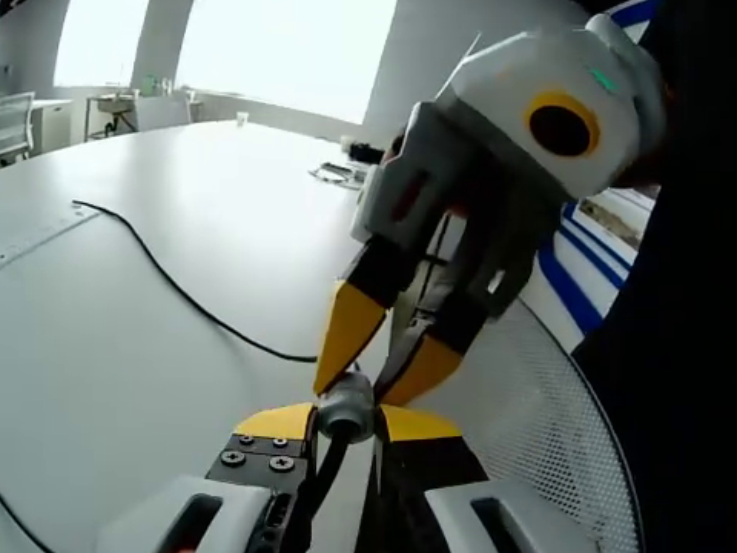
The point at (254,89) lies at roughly 2.23 m from the camera.
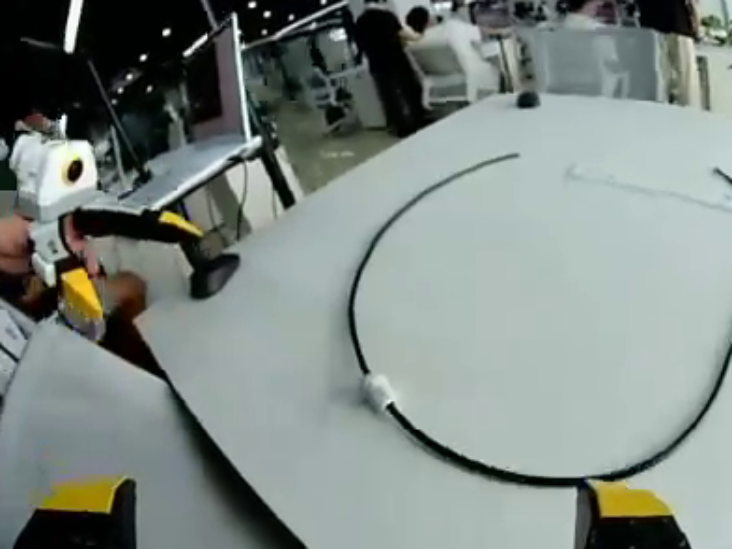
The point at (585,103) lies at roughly 0.86 m from the camera.
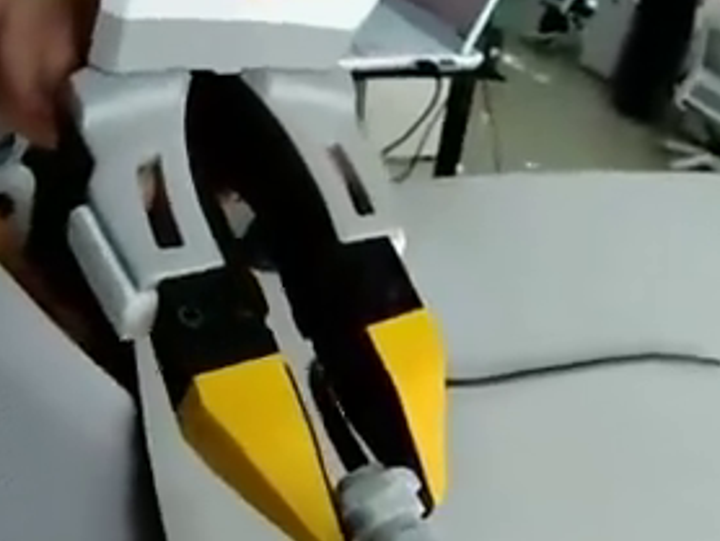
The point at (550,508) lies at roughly 0.31 m from the camera.
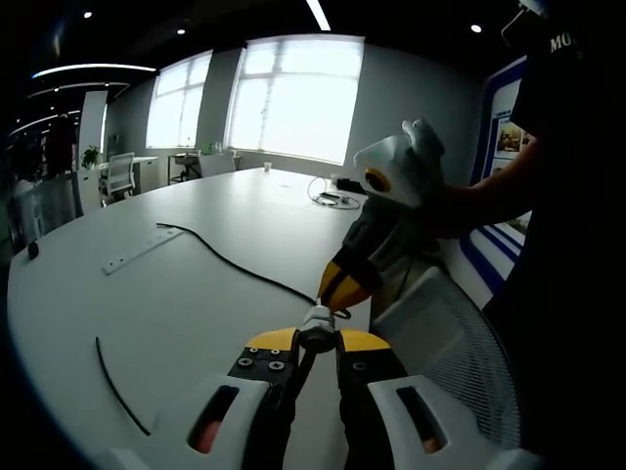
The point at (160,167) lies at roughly 3.08 m from the camera.
